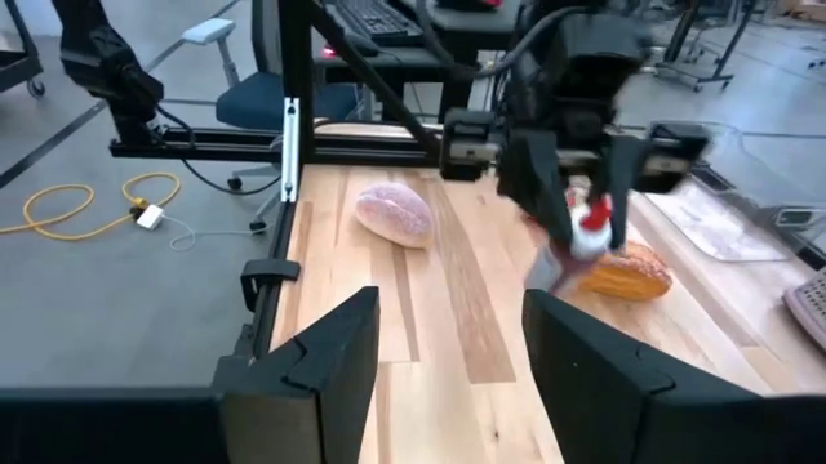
> Looking at this frame, how far are the fingertips from the bread roll at pixel (394,213), in cm? Roughly is fine. Answer in JSON.
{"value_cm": 41}
> How far to the left or right of where the gripper is pointing is the red cap at pixel (598,217), in cm? Roughly is fine. Answer in JSON. Count right as positive.
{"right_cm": 10}
> What's the z-distance of the red cap at pixel (598,217) from the camera, in cm? Roughly is fine. Answer in JSON.
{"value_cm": 25}
